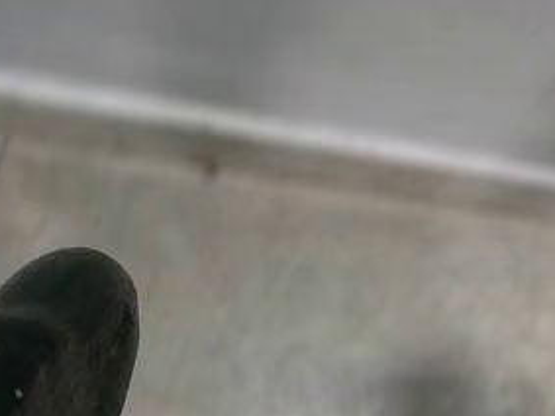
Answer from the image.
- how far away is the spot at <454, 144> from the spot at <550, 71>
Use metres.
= 0.136
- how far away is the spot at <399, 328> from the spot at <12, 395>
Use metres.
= 0.647
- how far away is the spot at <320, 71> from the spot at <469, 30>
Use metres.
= 0.115
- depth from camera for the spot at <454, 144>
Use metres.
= 0.657
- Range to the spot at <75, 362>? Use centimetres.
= 8.1
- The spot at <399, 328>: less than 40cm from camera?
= no
